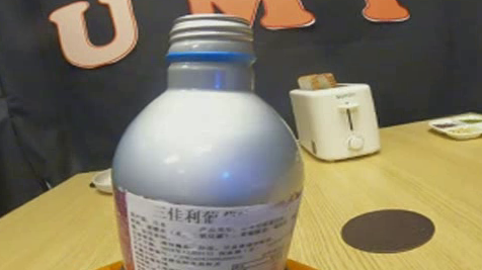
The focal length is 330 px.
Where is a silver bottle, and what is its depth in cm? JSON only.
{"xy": [206, 199], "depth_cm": 9.1}
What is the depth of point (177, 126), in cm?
9.8
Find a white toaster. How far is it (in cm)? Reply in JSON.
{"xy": [335, 121], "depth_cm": 57.1}
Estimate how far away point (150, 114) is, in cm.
10.6
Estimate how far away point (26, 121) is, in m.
1.074
